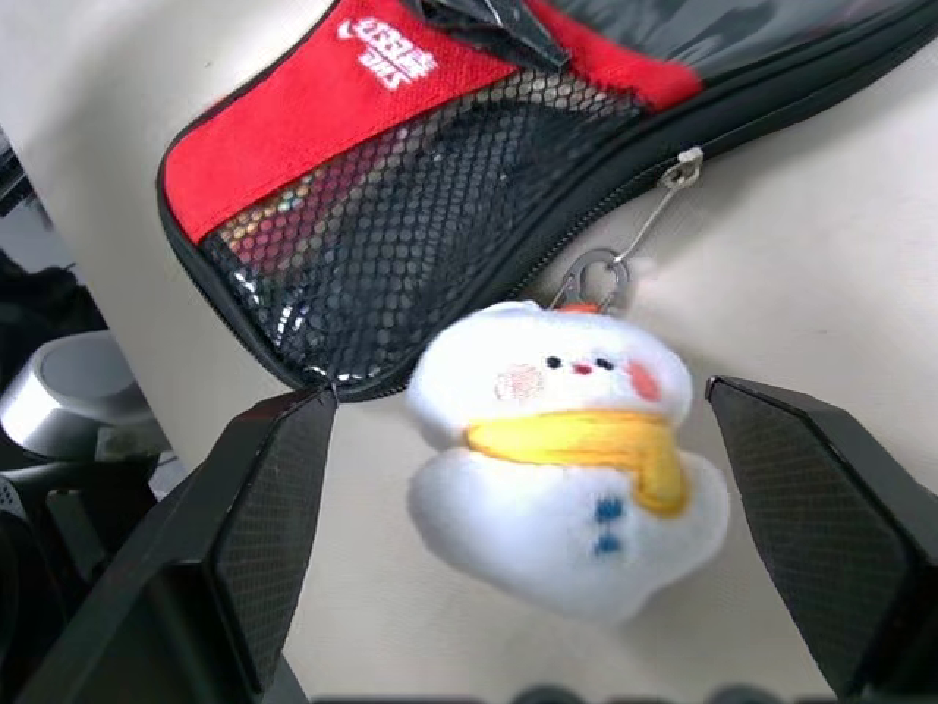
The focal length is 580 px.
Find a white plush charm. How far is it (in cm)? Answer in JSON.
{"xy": [562, 495], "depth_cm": 8.0}
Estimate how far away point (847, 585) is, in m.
0.067
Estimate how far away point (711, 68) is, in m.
0.122
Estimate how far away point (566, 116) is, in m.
0.130
